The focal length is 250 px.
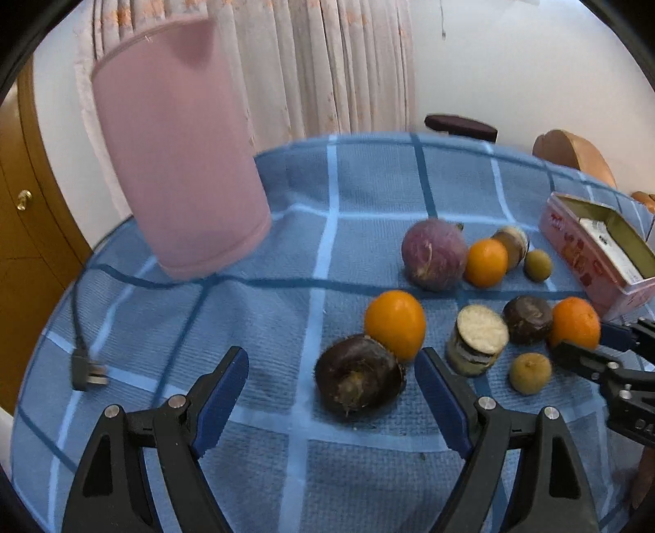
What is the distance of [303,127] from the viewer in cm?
106.9

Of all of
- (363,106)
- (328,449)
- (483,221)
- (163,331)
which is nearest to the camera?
(328,449)

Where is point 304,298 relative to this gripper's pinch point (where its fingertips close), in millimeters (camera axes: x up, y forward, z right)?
(23, 47, -17)

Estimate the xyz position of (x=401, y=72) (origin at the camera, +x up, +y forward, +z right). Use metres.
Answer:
(1.740, 1.487, 0.599)

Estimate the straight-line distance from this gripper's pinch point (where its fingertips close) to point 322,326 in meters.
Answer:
0.032

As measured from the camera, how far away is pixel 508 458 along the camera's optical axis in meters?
0.085

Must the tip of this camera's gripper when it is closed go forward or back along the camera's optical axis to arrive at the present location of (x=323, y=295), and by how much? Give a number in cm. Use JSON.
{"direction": "forward", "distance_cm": 4.7}

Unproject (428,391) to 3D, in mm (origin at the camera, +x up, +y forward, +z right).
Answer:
(-46, 94, 42)

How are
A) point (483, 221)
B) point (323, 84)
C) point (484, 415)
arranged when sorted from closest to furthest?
1. point (484, 415)
2. point (483, 221)
3. point (323, 84)

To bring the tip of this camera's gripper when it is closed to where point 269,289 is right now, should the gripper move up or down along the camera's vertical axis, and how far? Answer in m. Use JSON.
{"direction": "up", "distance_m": 0.030}

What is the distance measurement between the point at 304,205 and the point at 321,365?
0.657ft

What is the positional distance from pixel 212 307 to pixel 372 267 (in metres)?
0.130

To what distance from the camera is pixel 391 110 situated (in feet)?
5.391

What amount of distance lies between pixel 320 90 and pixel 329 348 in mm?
1298

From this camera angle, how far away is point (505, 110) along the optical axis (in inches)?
58.01

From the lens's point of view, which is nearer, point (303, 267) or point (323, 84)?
point (303, 267)

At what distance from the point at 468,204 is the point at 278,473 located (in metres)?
0.297

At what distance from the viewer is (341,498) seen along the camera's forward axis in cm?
8.7

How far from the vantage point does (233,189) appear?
7.62 inches

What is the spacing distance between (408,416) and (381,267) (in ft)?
0.374

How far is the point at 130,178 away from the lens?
5.59 inches

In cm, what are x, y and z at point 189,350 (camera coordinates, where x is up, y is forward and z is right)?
(-4.8, 15.4, -9.9)

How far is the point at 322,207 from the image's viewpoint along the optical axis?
0.270 m

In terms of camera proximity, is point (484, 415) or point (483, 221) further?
point (483, 221)

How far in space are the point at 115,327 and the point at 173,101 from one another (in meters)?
0.200

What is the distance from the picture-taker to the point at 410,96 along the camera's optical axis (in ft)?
5.749

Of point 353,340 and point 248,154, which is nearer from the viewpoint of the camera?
point 353,340
